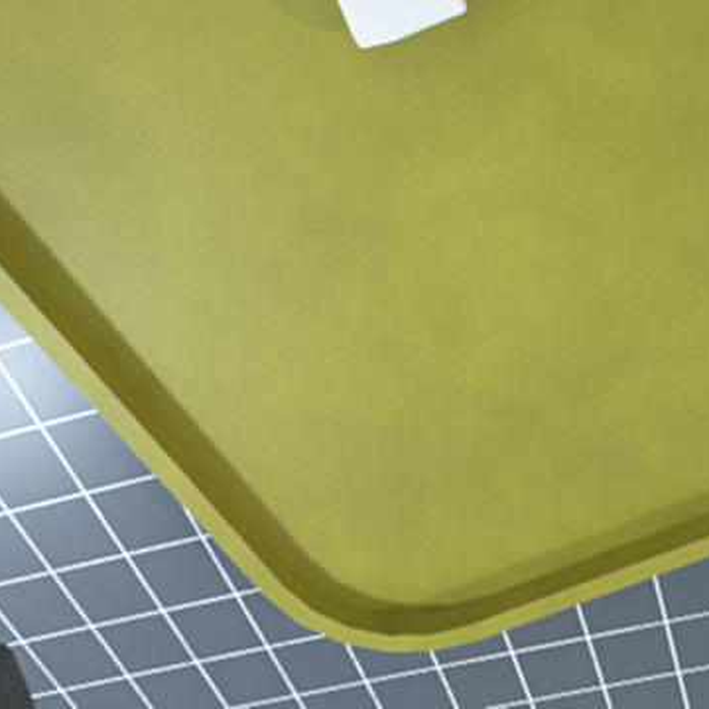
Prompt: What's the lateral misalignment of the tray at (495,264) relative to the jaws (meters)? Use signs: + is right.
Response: +0.008

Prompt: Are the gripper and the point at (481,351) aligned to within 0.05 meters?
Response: Yes

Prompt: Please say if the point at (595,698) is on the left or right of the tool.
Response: right

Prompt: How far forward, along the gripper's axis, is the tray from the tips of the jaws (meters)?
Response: 0.119

